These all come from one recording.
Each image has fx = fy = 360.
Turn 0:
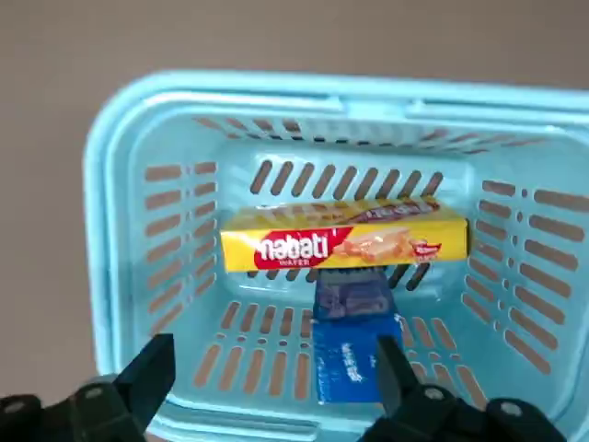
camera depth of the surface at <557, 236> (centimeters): 24.4
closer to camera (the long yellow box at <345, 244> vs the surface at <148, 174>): surface at <148, 174>
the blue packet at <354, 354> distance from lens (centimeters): 21.8
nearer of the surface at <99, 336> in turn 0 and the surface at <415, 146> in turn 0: surface at <99, 336> in turn 0
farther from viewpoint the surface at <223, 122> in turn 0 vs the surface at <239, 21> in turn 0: surface at <239, 21> in turn 0
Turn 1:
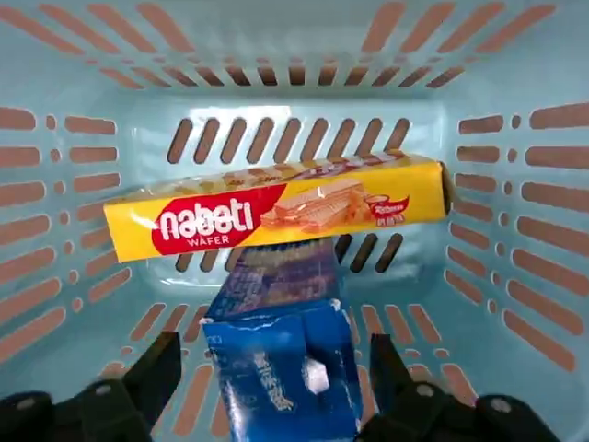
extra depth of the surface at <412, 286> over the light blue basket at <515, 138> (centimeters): 10.5
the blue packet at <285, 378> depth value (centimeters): 13.6
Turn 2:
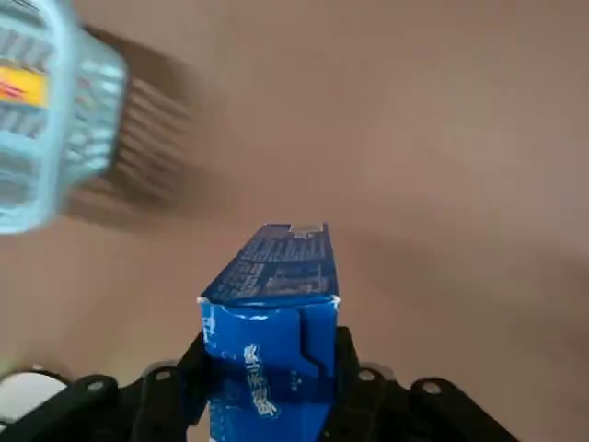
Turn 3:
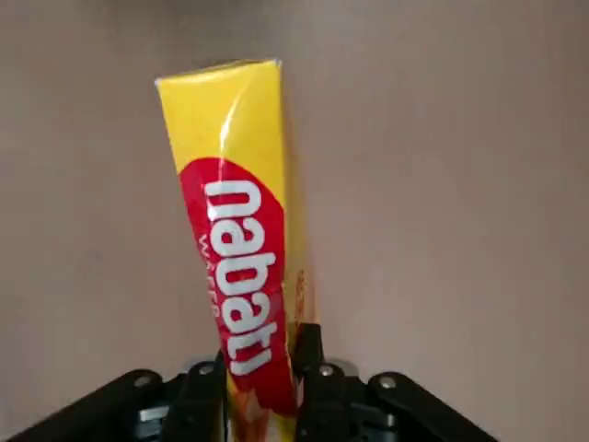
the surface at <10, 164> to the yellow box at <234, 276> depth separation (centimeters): 30.4
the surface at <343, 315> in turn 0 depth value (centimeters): 22.6
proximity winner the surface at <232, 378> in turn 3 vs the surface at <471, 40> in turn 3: surface at <232, 378> in turn 3
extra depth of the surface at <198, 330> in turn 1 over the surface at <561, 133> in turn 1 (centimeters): 9.2
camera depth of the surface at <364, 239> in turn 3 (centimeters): 39.6
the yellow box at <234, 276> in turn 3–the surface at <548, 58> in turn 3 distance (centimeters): 41.1
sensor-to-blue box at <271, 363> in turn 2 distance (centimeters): 12.3
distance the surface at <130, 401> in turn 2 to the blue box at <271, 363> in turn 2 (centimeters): 4.5
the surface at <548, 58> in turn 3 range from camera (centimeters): 35.4
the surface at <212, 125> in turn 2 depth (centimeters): 48.5
